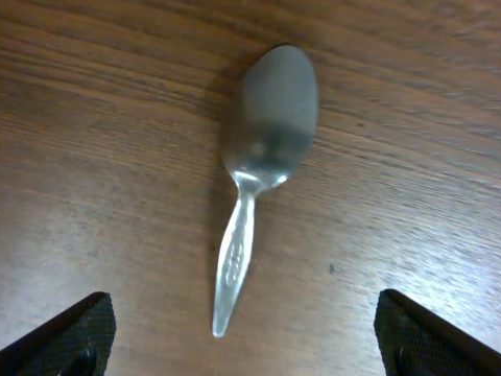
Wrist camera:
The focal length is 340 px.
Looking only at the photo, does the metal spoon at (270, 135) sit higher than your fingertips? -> Yes.
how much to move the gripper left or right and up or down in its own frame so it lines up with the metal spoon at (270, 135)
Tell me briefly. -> Move 0.8 centimeters right and 4.2 centimeters up.
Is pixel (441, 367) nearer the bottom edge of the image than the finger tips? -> Yes.
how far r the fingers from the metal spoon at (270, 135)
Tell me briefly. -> Approximately 5.1 centimeters.
